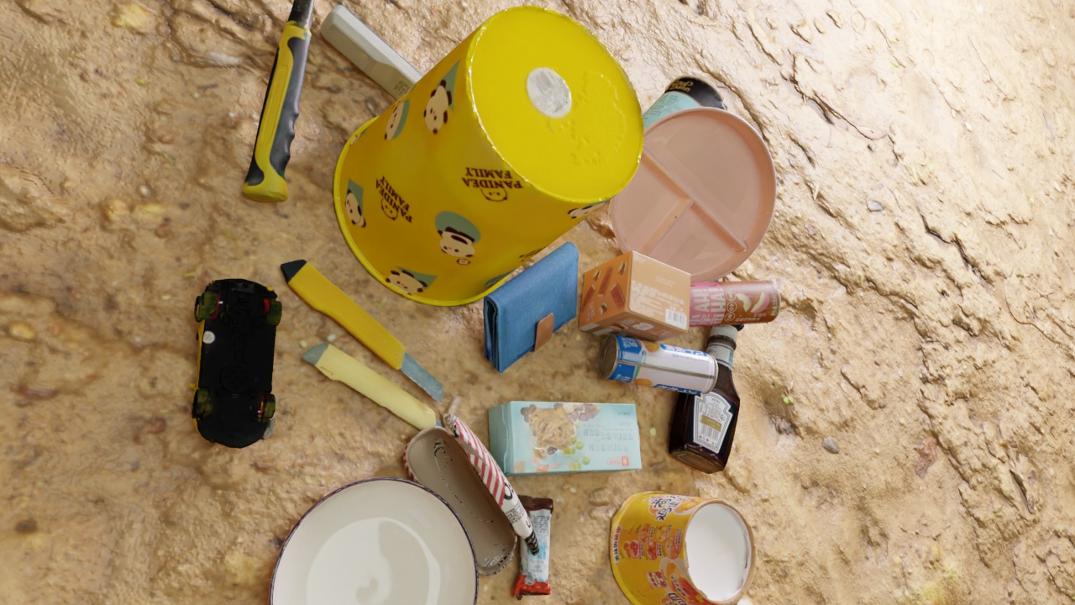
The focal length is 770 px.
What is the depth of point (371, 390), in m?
0.751
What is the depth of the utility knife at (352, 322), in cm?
76.6
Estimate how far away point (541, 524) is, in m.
0.790
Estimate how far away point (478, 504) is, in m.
0.723
